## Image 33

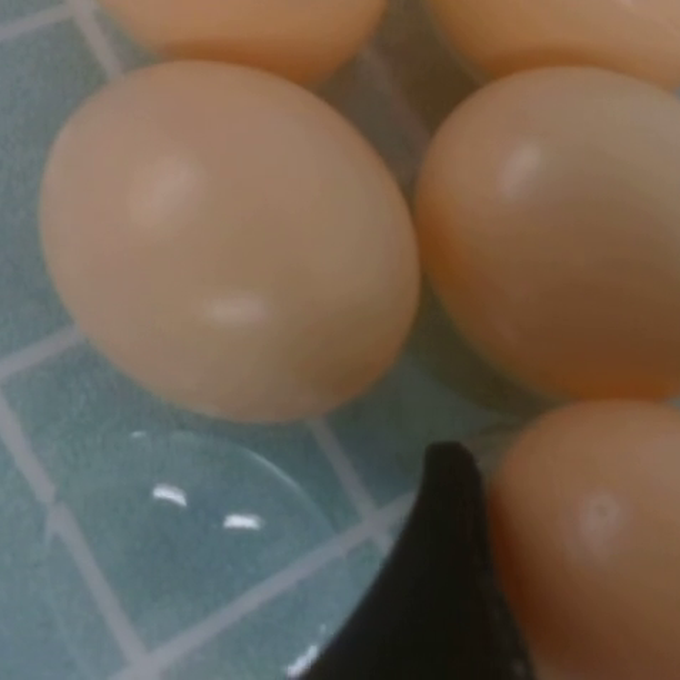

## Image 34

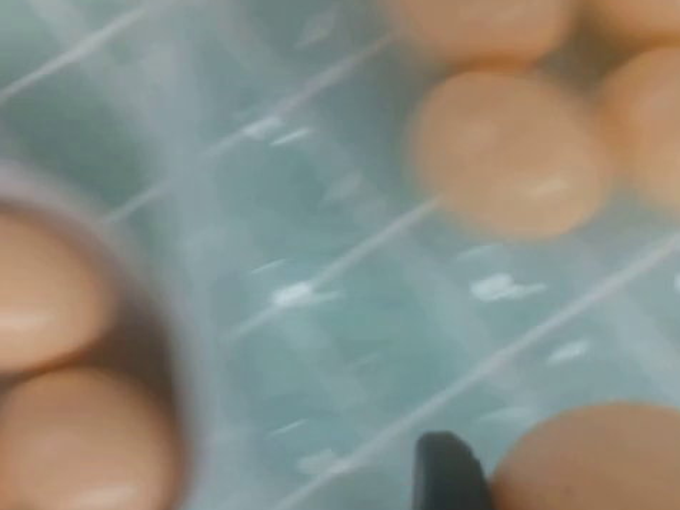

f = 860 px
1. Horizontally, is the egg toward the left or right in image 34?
right
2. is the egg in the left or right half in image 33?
left
